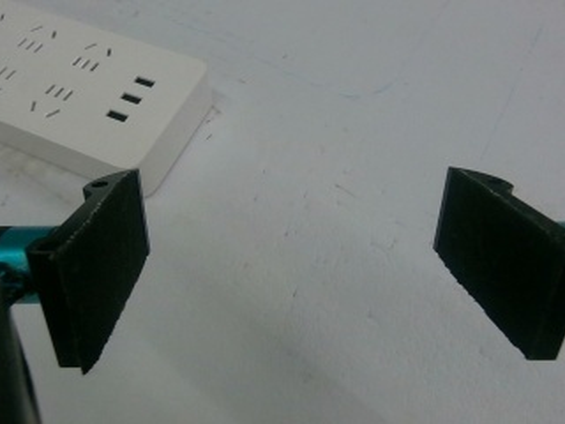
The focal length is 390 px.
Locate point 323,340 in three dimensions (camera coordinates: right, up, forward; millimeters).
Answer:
(19, -60, 182)

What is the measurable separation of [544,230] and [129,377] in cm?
16.8

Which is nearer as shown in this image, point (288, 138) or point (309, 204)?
point (309, 204)

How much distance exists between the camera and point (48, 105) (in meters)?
0.21

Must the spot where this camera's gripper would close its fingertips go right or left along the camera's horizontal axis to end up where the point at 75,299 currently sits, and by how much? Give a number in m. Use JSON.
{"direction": "left", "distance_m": 0.042}

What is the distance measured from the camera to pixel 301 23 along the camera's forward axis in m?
0.29

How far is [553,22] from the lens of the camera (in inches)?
12.07

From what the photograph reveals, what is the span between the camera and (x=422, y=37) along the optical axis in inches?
11.45

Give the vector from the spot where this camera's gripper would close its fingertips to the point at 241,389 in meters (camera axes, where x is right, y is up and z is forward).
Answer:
(-0.021, -0.073, 0.057)

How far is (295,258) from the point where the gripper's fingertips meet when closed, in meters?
0.09

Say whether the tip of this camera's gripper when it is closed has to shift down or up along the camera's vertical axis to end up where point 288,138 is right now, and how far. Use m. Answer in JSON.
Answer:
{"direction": "up", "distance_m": 0.052}

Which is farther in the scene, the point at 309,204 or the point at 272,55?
the point at 272,55

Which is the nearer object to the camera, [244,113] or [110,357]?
[110,357]

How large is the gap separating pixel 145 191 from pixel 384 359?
0.15m

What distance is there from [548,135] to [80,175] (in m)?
0.29

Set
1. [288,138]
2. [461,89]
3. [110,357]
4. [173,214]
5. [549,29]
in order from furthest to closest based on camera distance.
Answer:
[549,29] > [461,89] > [288,138] > [173,214] > [110,357]

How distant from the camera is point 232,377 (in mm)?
172

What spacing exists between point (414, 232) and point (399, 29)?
0.17 m

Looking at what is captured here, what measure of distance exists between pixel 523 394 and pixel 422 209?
98 mm

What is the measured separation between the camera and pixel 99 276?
0.08 meters

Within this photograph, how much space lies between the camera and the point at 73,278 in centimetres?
7.0

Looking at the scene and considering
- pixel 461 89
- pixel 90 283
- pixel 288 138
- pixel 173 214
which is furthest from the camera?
pixel 461 89

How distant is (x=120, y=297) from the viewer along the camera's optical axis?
0.296ft

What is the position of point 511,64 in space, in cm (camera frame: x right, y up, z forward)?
(16.2, 10.5, 28.1)

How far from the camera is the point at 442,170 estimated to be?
233mm

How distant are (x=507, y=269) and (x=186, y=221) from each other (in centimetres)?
15.9

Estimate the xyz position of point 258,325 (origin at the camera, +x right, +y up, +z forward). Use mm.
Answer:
(-12, -55, 184)
